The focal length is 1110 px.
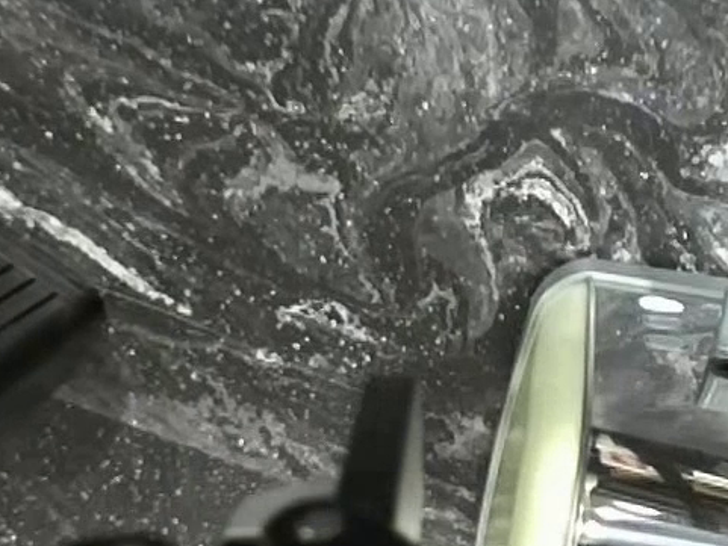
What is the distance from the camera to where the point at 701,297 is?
0.404m

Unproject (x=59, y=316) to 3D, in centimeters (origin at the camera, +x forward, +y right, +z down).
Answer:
(45.3, -11.7, 1.7)

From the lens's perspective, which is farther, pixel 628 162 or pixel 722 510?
pixel 628 162

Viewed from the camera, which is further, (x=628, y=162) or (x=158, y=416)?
(x=158, y=416)

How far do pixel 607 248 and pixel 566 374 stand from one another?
0.093 metres

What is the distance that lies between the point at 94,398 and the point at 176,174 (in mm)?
112

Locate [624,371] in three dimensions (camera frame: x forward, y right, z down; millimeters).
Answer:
(402, 96, 36)

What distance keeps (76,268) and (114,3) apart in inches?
4.39

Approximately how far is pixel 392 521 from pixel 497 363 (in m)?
0.341

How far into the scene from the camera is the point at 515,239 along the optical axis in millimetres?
443

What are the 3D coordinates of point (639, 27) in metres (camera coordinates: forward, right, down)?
(0.408, 0.103, -0.092)

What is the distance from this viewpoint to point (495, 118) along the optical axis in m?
0.429

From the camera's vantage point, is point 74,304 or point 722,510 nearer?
point 722,510

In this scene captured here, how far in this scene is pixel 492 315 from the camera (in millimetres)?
455

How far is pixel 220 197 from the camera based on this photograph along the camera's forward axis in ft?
1.513

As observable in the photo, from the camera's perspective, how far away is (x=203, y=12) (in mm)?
438

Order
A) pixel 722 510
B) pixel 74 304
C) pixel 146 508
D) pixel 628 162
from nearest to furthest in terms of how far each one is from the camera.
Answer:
pixel 722 510, pixel 628 162, pixel 74 304, pixel 146 508

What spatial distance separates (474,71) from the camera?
1.395 ft

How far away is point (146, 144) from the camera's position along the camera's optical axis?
1.507 feet

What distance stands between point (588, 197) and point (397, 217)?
0.077m

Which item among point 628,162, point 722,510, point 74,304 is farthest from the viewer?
point 74,304

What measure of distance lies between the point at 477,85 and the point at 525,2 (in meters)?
0.036

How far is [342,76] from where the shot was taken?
1.428 ft
